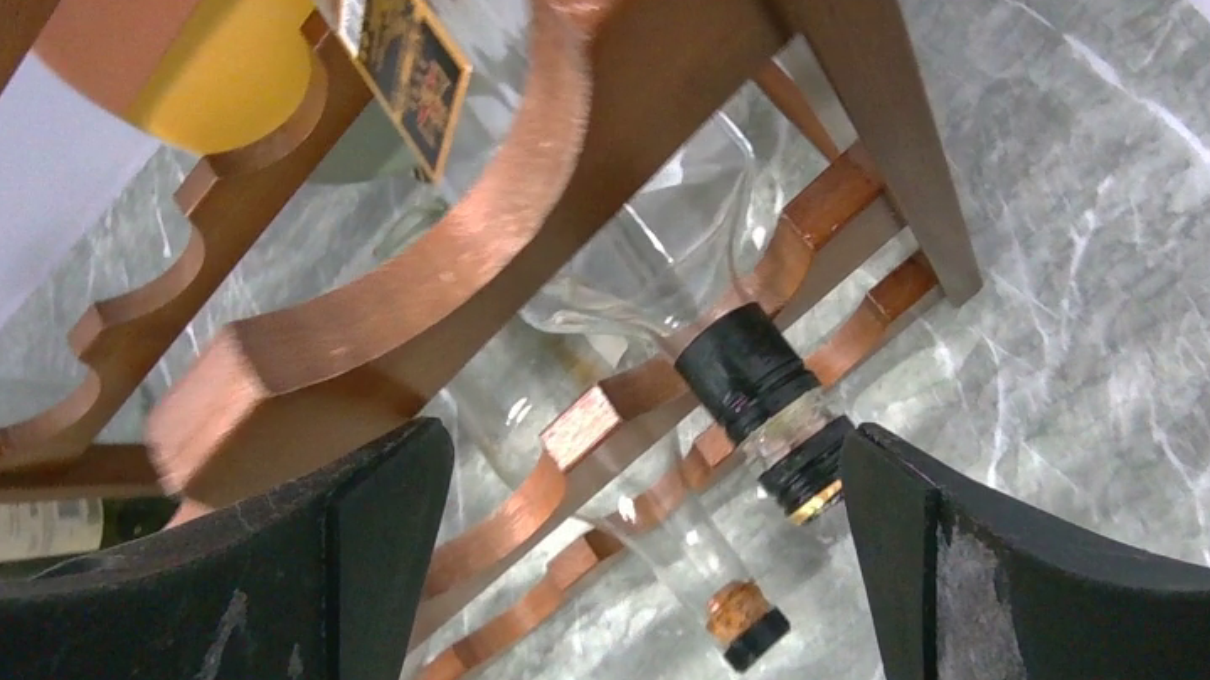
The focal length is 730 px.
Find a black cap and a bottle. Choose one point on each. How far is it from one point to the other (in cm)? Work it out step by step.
Black cap: at (761, 637), depth ~ 28.0 cm
Bottle: at (7, 537), depth ~ 43.9 cm
Offset in the image plane ~ 43.9 cm
Depth offset = 43.9 - 28.0 = 15.9 cm
Distance = sqrt(offset in the image plane**2 + depth offset**2) = sqrt(43.9**2 + 15.9**2) = 46.7 cm
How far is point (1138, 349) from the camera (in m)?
0.281
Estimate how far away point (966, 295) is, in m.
0.301
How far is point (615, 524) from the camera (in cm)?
30.7
